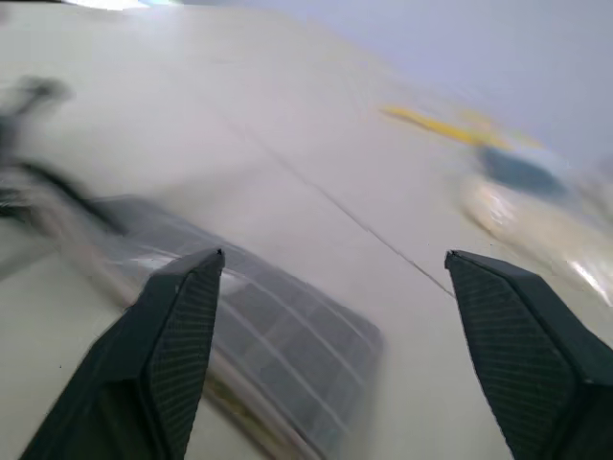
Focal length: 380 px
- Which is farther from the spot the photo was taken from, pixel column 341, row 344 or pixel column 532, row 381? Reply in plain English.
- Pixel column 341, row 344.
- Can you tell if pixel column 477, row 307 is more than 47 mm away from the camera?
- yes
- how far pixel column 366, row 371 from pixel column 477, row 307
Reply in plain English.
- Best guess: 132 mm.
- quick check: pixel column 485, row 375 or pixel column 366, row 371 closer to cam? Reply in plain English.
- Pixel column 485, row 375, I think.
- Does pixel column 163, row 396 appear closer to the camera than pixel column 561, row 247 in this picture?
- yes
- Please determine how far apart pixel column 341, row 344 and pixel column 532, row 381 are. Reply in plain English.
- Roughly 155 mm in a straight line.
